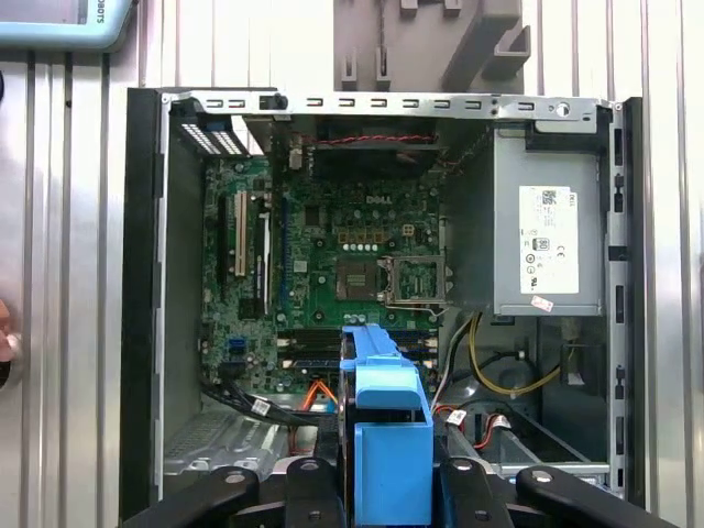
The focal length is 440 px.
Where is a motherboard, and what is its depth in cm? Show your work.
Position in the image: (311, 255)
Edges: (203, 273), (444, 280)
Apparent size = √((444 − 203)² + (280 − 273)²) = 241 px
Actual size ≈ 24.4 cm
Distance = focal length × actual size / apparent size = 440 × 24.4 / 241 = 44.5 cm
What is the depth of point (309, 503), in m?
0.095
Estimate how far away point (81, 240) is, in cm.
46.8
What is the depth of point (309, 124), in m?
0.317
